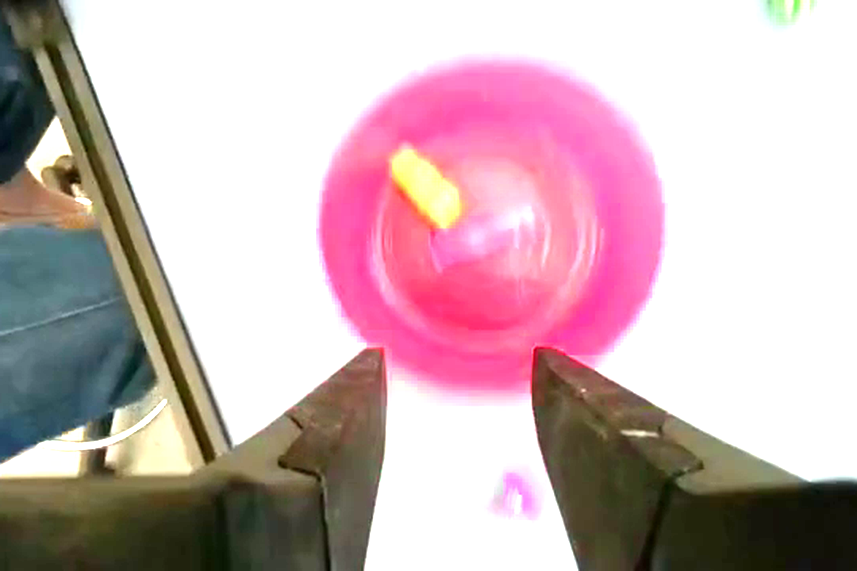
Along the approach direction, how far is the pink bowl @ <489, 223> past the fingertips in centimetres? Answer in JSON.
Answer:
{"answer_cm": 11.5}
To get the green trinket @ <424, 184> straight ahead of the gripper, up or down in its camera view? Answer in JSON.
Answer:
{"answer": "up"}
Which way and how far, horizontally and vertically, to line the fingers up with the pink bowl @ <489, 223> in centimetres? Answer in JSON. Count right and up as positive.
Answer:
{"right_cm": 2.0, "up_cm": 0.3}
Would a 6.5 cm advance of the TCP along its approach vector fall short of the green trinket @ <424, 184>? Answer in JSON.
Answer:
{"answer": true}
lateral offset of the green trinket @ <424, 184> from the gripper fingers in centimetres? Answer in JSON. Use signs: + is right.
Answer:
{"right_cm": -0.7}
